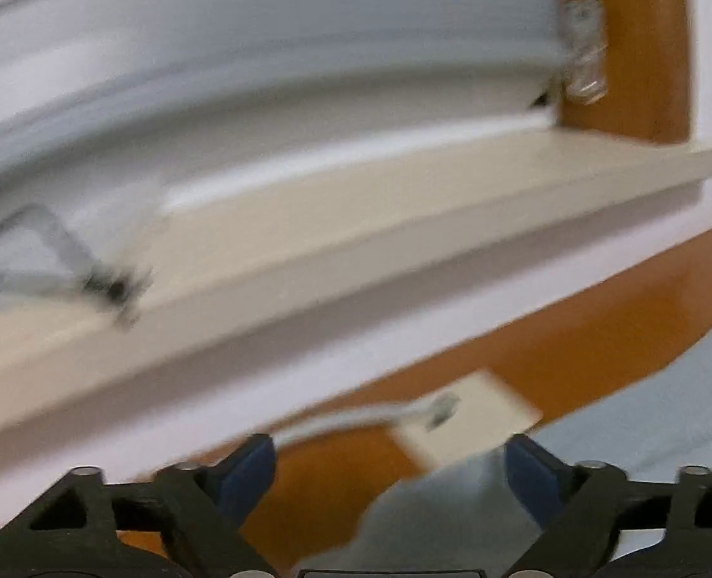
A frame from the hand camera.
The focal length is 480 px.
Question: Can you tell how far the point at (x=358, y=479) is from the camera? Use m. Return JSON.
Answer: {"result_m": 0.227}

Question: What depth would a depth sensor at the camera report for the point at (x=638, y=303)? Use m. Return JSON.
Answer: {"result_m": 0.334}

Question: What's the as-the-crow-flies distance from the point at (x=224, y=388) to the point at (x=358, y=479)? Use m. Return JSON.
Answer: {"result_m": 0.088}

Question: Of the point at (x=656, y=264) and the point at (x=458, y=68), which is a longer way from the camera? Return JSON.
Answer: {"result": "point at (x=656, y=264)"}

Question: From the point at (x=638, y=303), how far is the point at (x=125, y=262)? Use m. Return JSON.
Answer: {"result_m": 0.360}

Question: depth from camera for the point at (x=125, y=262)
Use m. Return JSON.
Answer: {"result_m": 0.233}

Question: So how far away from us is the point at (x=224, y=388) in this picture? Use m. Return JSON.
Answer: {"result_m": 0.252}

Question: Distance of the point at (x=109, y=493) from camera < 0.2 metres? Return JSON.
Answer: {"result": true}

